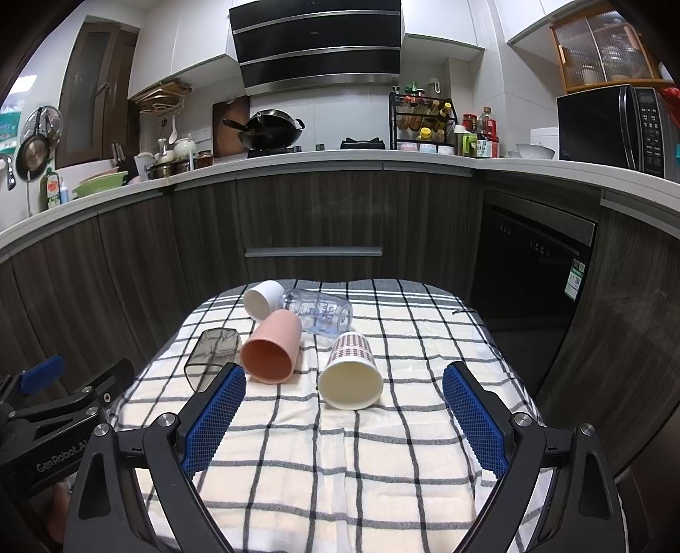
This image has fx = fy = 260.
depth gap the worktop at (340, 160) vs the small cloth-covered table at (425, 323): 421 mm.
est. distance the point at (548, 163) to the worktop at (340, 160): 701 mm.
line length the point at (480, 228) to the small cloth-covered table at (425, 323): 701 mm.
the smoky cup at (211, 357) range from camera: 310 mm.
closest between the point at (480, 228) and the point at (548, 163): The point at (548, 163).
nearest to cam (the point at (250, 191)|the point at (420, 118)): The point at (250, 191).
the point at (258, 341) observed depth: 336 mm.
